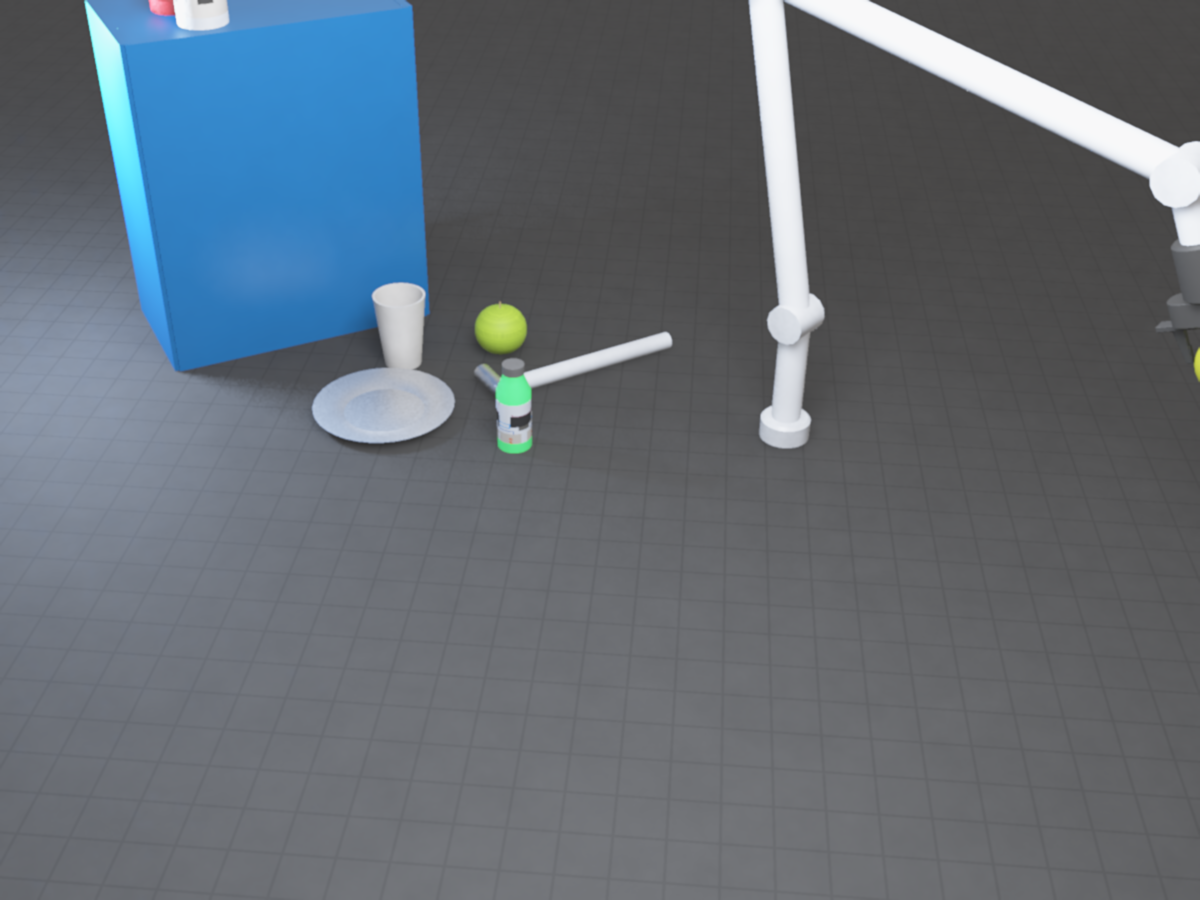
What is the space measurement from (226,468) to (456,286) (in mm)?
598

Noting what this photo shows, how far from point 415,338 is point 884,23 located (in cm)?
83.8

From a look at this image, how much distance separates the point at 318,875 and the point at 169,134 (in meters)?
1.064

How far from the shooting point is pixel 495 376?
209.1 cm

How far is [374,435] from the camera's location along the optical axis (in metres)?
1.984

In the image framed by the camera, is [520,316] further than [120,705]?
Yes

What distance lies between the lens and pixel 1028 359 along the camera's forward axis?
220.9 cm

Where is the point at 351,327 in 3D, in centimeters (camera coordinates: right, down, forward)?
(-38.7, -19.1, 224.0)

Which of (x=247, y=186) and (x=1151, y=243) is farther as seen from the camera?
(x=1151, y=243)

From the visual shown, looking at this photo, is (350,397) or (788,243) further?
(350,397)

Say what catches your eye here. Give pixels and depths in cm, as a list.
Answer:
- bottle (513, 408): 193.3 cm
- hammer (580, 363): 213.3 cm

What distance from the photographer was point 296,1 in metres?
2.036

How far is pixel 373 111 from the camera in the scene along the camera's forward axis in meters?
2.076

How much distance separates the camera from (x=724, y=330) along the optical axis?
7.447 feet

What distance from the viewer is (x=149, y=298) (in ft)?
7.181

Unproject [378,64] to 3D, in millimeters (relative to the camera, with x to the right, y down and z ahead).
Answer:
(-314, -547, 2043)

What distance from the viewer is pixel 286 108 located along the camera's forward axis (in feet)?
6.601

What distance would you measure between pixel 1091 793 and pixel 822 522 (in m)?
0.507
